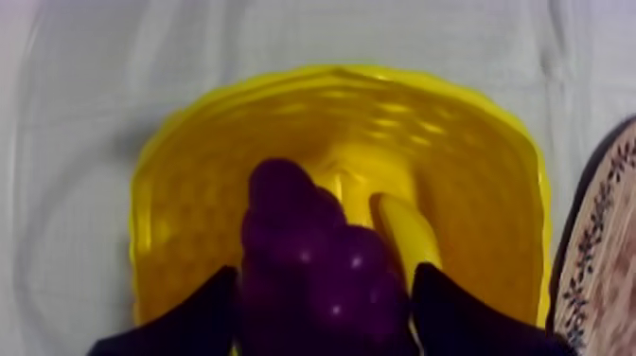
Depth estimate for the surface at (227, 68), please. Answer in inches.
About 11.1 in
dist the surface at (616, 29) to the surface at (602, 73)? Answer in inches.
About 2.3 in
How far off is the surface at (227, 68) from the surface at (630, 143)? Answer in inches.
About 14.0 in
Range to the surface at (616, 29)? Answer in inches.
About 9.4 in
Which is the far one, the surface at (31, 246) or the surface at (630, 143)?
The surface at (31, 246)
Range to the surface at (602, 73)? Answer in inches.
About 9.5 in
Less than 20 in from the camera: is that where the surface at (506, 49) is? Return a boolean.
True
